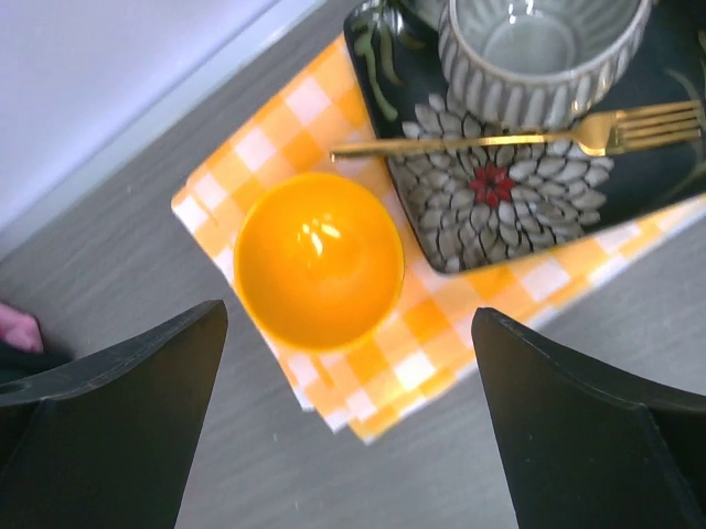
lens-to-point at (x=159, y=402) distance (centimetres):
10.1
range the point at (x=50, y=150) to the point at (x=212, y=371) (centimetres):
32.9
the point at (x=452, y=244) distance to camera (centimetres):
28.0
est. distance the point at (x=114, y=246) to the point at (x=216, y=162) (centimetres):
13.2
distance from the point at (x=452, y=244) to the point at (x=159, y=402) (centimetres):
21.5
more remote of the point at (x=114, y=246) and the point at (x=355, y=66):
point at (x=114, y=246)
